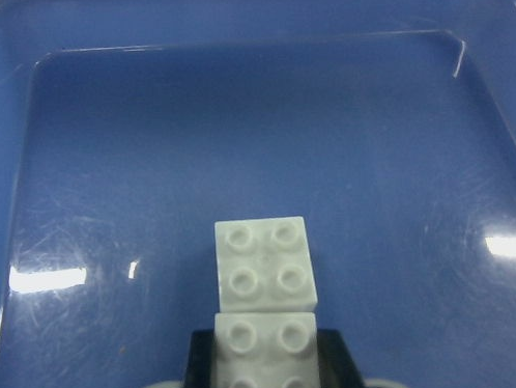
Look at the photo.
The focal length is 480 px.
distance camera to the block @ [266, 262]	16 centimetres
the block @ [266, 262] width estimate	3 centimetres
